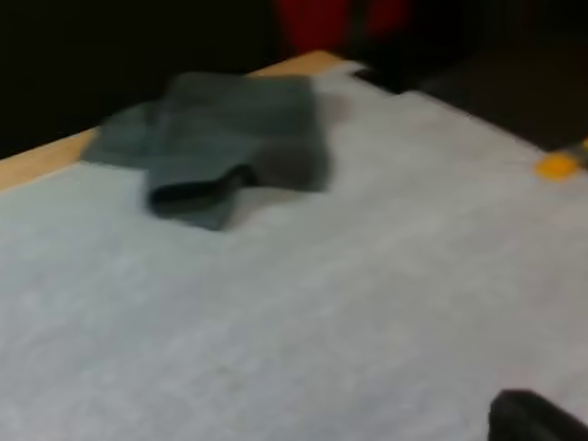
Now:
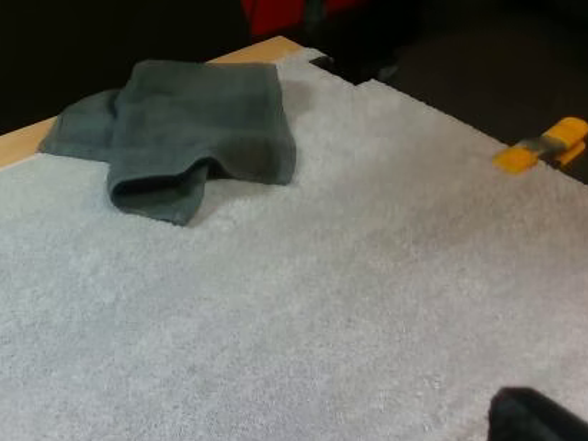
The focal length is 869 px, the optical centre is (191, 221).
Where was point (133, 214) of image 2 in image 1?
[168, 219]
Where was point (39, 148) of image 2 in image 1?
[80, 156]
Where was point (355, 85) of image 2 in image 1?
[393, 95]
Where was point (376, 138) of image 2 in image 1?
[413, 146]
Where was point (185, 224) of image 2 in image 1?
[218, 229]
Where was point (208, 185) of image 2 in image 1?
[242, 192]
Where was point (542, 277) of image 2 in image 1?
[580, 281]
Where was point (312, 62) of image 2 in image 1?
[351, 74]
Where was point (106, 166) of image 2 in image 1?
[144, 173]
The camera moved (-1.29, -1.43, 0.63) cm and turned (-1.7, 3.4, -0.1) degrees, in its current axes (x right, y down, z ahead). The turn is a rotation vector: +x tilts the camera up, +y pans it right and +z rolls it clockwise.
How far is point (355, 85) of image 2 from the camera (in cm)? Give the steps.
In image 1: (393, 95)
Lens distortion: small
With the camera's turn undone = (393, 95) rotated by (1.7, -3.4, 0.1) degrees = (340, 71)
Disparity in x = 340 - 355 = -15 px
Pixels from centre = 340 - 191 = 149 px
Depth = (focal length * move right - pixels from centre * move ahead) / disparity = (869 * (-1.29) - 149 * 0.63) / (-15) = (-1121.01 - 93.87) / (-15) = -1214.88 / (-15) = 81.0 cm
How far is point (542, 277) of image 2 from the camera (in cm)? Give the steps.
In image 1: (580, 281)
Lens distortion: small
With the camera's turn undone = (580, 281) rotated by (1.7, -3.4, 0.1) degrees = (519, 255)
Disparity in x = 519 - 542 = -23 px
Pixels from centre = 519 - 191 = 328 px
Depth = (focal length * move right - pixels from centre * move ahead) / disparity = (869 * (-1.29) - 328 * 0.63) / (-23) = (-1121.01 - 206.64) / (-23) = -1327.65 / (-23) = 57.7 cm
